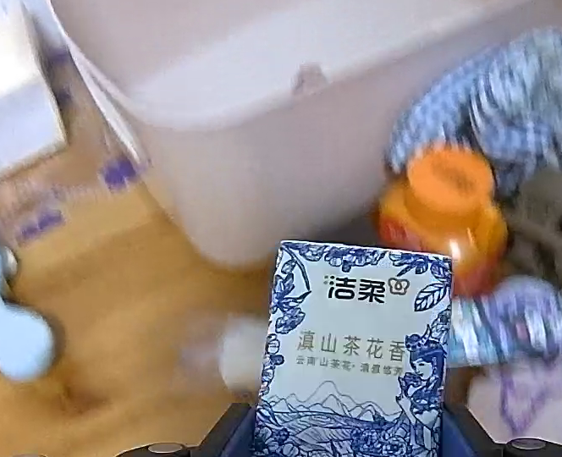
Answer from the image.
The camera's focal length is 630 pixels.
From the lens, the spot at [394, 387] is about 12.3 centimeters away.
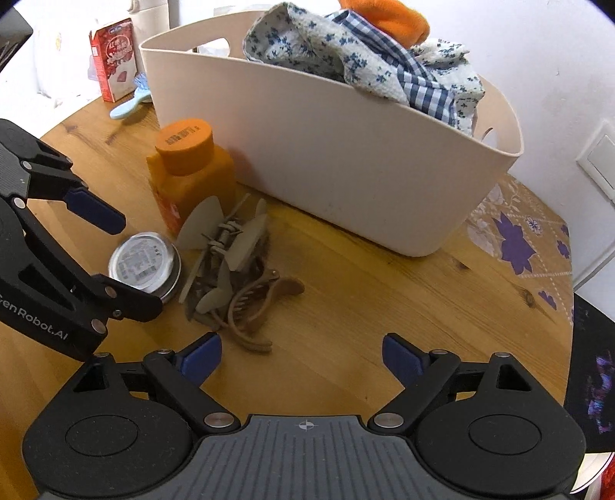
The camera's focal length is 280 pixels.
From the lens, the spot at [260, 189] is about 20.7 centimeters away.
